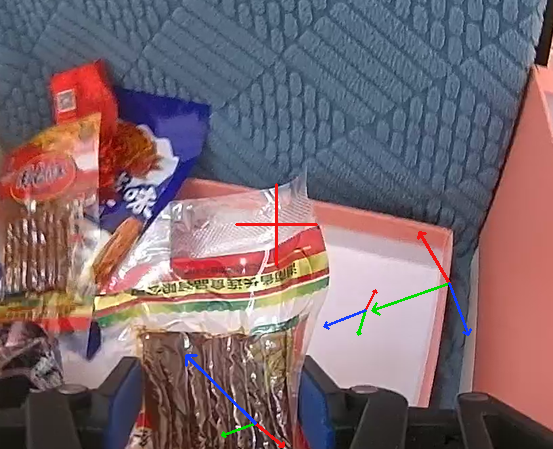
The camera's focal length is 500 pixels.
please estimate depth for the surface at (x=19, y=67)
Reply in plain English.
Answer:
311 mm, roughly.
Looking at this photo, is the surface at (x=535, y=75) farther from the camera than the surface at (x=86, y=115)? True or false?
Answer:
False
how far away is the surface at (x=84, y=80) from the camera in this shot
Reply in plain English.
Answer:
Looks like 303 mm.
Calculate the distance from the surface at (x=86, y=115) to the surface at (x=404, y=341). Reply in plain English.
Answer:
Roughly 239 mm in a straight line.
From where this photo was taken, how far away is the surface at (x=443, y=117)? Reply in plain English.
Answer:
It's 269 mm away.
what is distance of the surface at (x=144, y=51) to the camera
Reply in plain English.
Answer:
Depth: 300 mm.
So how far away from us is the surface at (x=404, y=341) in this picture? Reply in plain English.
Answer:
Approximately 247 mm.
